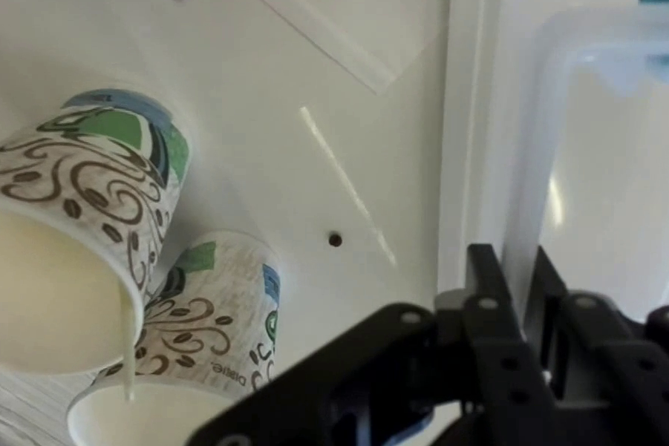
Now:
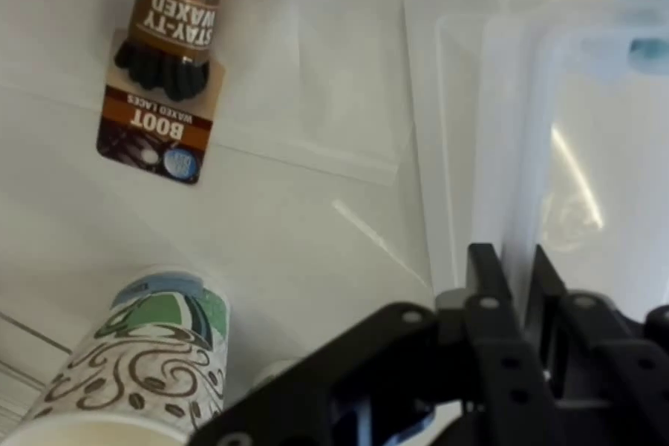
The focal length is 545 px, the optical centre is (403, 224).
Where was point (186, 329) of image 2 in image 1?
[144, 156]
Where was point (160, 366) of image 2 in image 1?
[106, 182]
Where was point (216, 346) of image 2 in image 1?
[170, 187]
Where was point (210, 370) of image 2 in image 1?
[158, 208]
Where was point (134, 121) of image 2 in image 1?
out of view
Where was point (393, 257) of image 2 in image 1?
[381, 159]
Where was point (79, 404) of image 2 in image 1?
[4, 190]
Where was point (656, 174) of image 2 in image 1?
[666, 162]
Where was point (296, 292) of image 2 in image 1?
[268, 163]
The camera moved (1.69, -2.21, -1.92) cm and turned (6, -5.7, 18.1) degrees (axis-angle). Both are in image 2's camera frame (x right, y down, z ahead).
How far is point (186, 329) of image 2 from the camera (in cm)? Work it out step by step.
Match in image 1: (144, 156)
Lens distortion: small
Without the rotation = (144, 156) rotated by (-6, 5.7, -18.1) degrees = (208, 286)
Shift in y = 286 - 329 = -43 px
Pixels from centre = 286 - 224 = 62 px
Depth = (focal length * move down - pixels from centre * move ahead) / shift = (545 * (-2.21) - 62 * (-1.92)) / (-43) = (-1204.45 - (-119.04)) / (-43) = -1085.41 / (-43) = 25.2 cm
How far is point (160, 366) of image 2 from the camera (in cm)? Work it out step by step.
Match in image 1: (106, 182)
Lens distortion: small
Without the rotation = (106, 182) rotated by (-6, 5.7, -18.1) degrees = (181, 321)
Shift in y = 321 - 366 = -45 px
Pixels from centre = 321 - 224 = 97 px
Depth = (focal length * move down - pixels from centre * move ahead) / shift = (545 * (-2.21) - 97 * (-1.92)) / (-45) = (-1204.45 - (-186.24)) / (-45) = -1018.21 / (-45) = 22.6 cm
